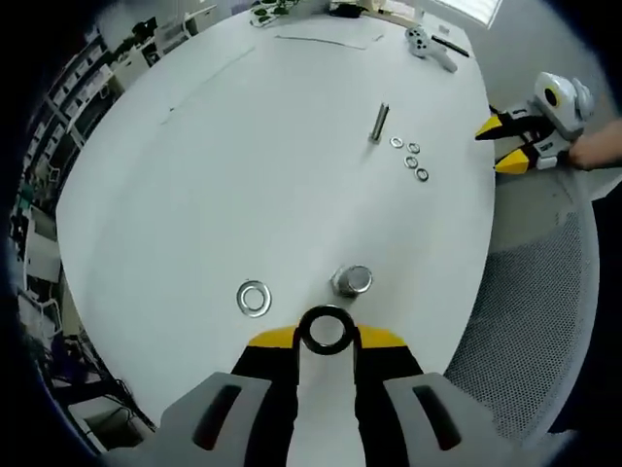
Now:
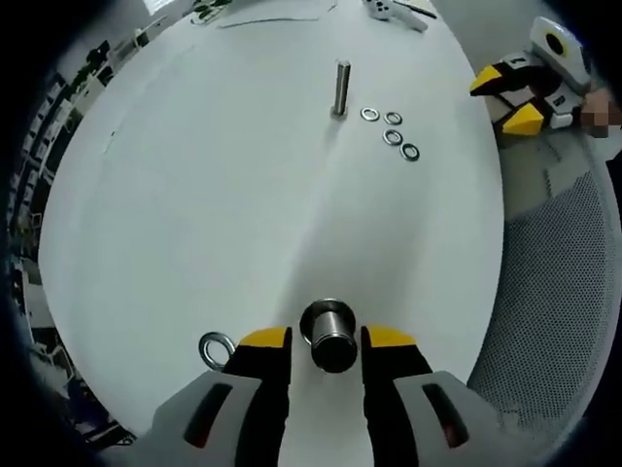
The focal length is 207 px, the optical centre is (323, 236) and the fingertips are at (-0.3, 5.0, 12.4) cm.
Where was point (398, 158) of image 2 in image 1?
[413, 179]
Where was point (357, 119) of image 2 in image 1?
[386, 145]
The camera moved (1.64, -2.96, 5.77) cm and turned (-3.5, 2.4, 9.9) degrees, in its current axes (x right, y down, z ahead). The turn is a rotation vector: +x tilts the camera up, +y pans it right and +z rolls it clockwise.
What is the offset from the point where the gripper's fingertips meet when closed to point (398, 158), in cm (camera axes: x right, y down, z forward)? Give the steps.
Match in image 1: (413, 179)
Lens distortion: small
Corrected for the turn = (413, 179) rotated by (3.5, -2.4, -9.9) degrees = (392, 152)
Parallax in x = 392 - 398 = -6 px, too small to triangulate
Depth by eye ≈ 16.4 cm
Right of the camera ≈ 6.7 cm
Down from the camera ≈ -6.9 cm
Offset = (right, down, depth) - fingertips = (6.7, -6.9, 16.4) - (-0.3, 5.0, 12.4) = (7.0, -11.9, 4.0) cm
Between the fingers? no
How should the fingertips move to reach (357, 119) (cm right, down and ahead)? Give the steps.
Match in image 1: (386, 145)
Lens distortion: too large to triangulate
Depth by eye ≈ 17.2 cm
Right of the camera ≈ 3.2 cm
Down from the camera ≈ -11.2 cm
Offset = (right, down, depth) - fingertips = (3.2, -11.2, 17.2) - (-0.3, 5.0, 12.4) = (3.5, -16.2, 4.8) cm
Between the fingers? no
